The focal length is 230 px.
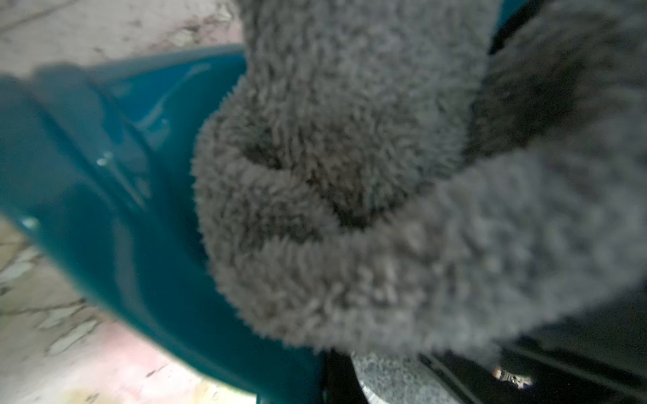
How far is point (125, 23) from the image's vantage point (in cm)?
7.9

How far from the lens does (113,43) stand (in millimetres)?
78

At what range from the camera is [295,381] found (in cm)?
6.2

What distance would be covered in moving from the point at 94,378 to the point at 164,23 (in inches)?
5.31

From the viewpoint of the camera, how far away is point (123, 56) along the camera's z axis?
80 millimetres

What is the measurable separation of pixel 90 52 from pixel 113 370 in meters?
0.12

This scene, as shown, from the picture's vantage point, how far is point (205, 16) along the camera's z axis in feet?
0.31

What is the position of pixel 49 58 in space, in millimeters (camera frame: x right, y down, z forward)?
(-83, -40, 70)

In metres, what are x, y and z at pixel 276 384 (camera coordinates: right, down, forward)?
(-0.012, 0.050, 0.064)

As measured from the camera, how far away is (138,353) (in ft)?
0.33

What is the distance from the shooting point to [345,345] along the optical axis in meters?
0.05

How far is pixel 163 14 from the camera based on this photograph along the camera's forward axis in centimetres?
8.5

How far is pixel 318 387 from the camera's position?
0.06 metres

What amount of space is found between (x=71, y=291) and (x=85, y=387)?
0.04 meters

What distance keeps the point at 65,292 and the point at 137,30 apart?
0.09 meters

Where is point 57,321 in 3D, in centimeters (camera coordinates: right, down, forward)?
(-9.4, 4.2, 8.2)
